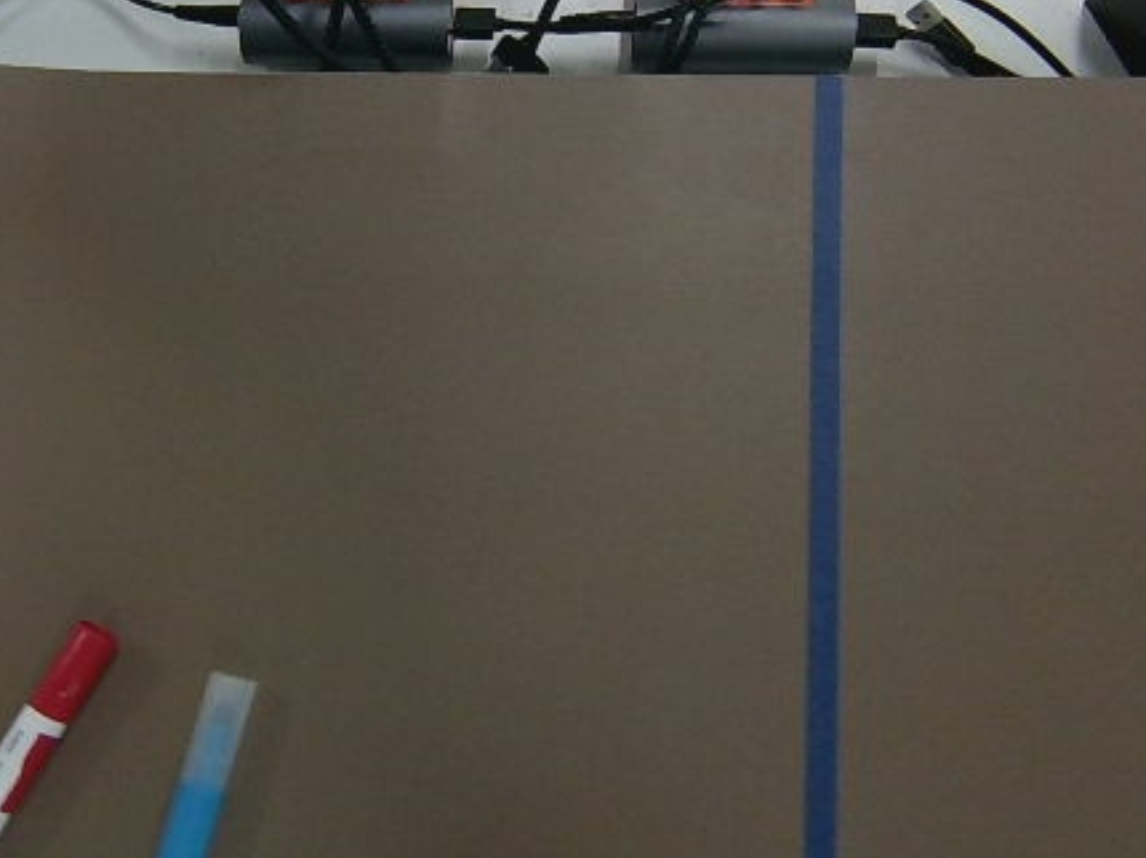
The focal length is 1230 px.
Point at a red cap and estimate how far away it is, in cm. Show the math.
Location: (91, 646)
Edge pixels: (49, 714), (102, 628)
Size in pixels = √((102 - 49)² + (714 - 628)²) = 101 px
Physical size ≈ 3.2 cm
Distance = focal length · physical size / size in pixels = 1230 · 3.2 / 101 = 39.0 cm
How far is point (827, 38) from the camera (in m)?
0.52
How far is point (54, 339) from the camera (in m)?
0.44
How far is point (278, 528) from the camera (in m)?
0.42
